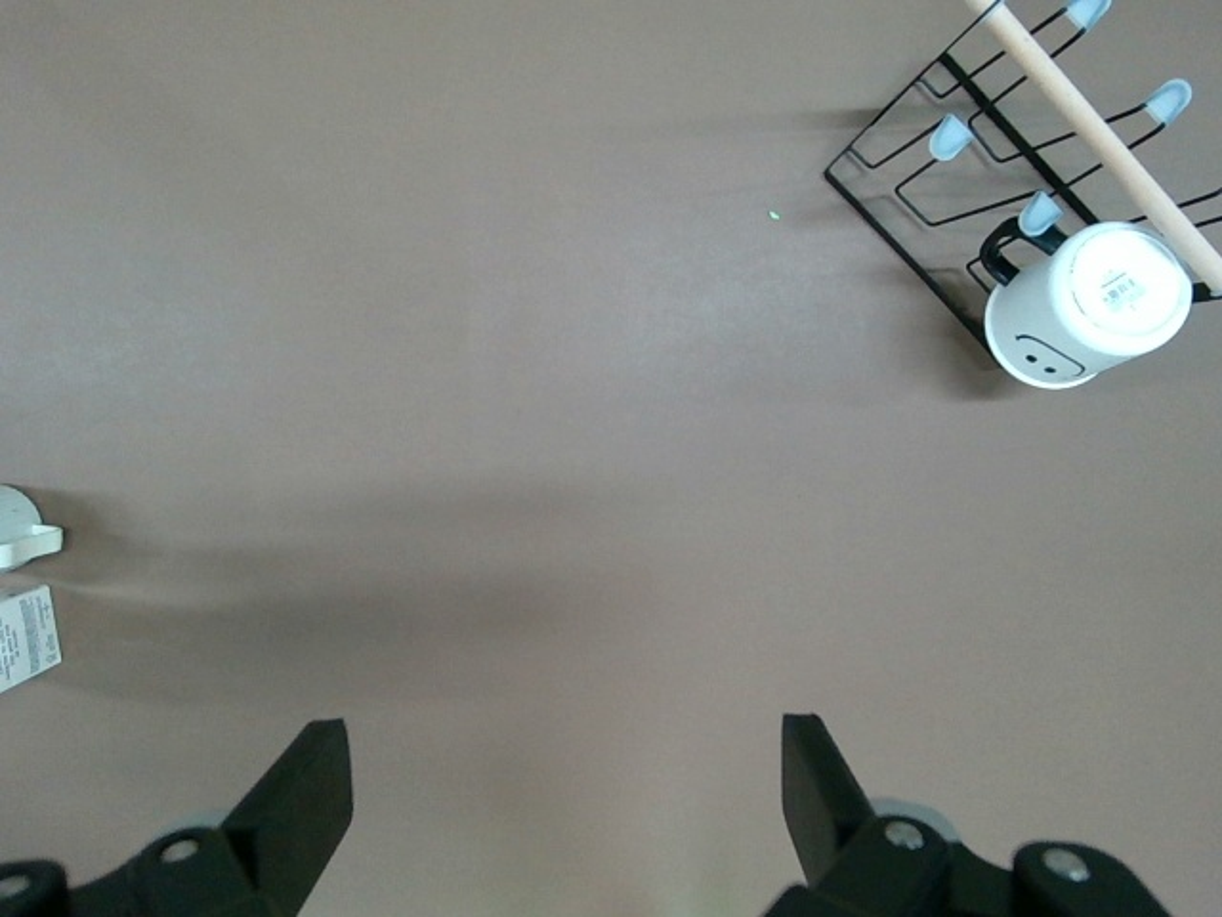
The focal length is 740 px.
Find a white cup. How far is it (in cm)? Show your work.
Pixel: (1104, 300)
Edge pixels: (1087, 228), (1087, 379)
Apparent span = 379 - 228 = 151 px
True span ≈ 10.0 cm
Distance = focal length · true span / apparent span = 740 · 10.0 / 151 = 49.0 cm
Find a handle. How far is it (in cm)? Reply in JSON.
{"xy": [1045, 71], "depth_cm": 42.8}
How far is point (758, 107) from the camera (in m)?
0.590
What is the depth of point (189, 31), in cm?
58.7
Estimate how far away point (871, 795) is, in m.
0.658
